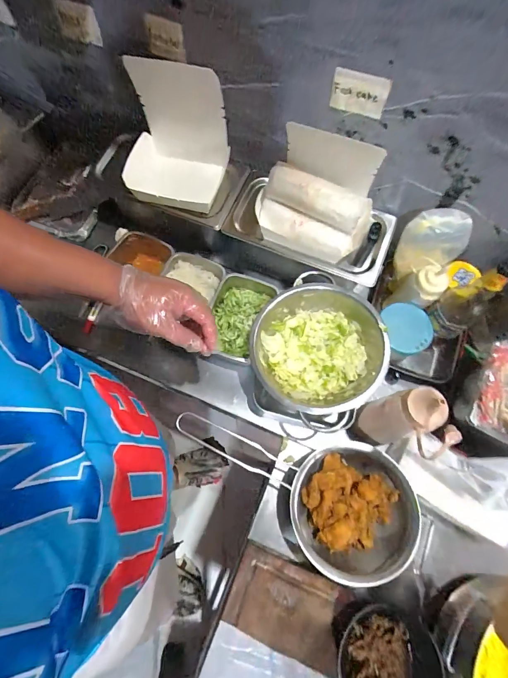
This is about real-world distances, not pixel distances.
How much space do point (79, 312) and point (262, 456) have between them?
3.193 ft

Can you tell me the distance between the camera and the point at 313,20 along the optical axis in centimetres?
37.4

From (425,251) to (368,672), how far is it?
679 mm

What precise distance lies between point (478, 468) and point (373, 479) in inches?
6.15

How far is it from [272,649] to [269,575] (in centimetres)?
9.7

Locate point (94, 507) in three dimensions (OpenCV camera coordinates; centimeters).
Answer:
(-12.5, 13.2, 25.6)

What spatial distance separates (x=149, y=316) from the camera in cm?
42.3

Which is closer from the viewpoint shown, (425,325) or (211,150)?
(425,325)

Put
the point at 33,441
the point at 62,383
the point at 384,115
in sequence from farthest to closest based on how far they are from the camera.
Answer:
the point at 384,115 > the point at 62,383 > the point at 33,441

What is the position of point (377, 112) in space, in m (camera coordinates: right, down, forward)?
(0.196, -0.361, 0.523)

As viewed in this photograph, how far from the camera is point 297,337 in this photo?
633 millimetres

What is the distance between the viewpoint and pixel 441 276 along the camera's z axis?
1.927ft

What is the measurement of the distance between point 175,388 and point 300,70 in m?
0.596

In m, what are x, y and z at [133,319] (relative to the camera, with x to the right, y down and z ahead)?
(-0.156, -0.025, 0.424)

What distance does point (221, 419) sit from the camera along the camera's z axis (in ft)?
4.468

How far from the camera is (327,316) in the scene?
2.156 feet

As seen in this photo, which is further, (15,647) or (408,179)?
(408,179)

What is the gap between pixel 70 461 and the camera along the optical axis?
24.5cm

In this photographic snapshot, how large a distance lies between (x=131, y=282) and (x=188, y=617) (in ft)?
4.178

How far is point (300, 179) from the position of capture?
581 mm

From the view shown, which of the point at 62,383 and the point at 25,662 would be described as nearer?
the point at 25,662

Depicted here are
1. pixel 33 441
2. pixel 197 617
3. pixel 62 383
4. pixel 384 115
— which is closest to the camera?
pixel 33 441

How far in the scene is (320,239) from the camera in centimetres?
62.0
